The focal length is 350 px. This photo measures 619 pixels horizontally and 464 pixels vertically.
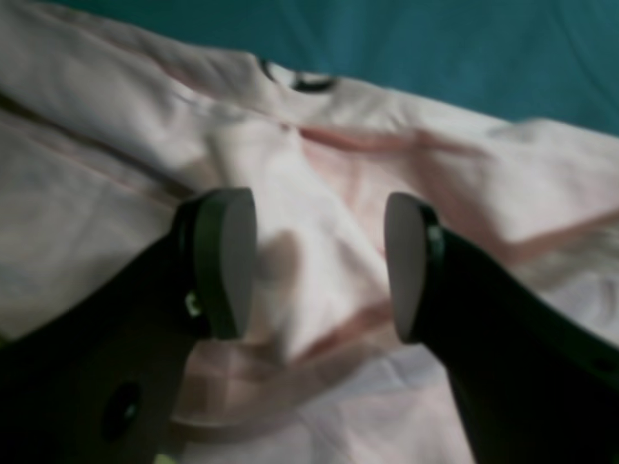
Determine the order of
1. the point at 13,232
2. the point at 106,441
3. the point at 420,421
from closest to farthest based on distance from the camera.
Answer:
the point at 106,441 < the point at 420,421 < the point at 13,232

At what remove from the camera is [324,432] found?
17.6cm

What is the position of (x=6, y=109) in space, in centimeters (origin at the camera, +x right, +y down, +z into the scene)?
(-21.4, -8.6, 25.2)

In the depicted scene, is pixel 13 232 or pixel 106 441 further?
pixel 13 232

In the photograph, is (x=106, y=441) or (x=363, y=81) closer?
(x=106, y=441)

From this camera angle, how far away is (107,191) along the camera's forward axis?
22.6 cm

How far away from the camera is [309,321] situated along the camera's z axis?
0.537 feet

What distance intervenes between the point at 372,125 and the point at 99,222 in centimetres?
17.7

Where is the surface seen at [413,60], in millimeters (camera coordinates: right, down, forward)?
(63, -102, 210)

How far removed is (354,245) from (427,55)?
0.127 m

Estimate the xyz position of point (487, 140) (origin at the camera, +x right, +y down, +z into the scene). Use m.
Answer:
(0.083, -0.043, 0.162)

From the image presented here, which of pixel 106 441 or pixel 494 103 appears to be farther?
pixel 494 103

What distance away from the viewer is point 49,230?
0.757 ft

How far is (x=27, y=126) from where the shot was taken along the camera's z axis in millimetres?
244

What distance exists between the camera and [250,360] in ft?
0.604

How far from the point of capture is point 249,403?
184 mm

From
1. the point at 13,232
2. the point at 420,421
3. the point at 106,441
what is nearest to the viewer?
the point at 106,441

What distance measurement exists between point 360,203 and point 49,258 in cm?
19.9

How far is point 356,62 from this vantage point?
0.718ft

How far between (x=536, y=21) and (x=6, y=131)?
13.63 inches

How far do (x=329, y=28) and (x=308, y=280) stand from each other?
0.168 meters

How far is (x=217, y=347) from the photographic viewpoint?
18.9 centimetres

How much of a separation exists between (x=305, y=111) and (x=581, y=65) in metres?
0.150
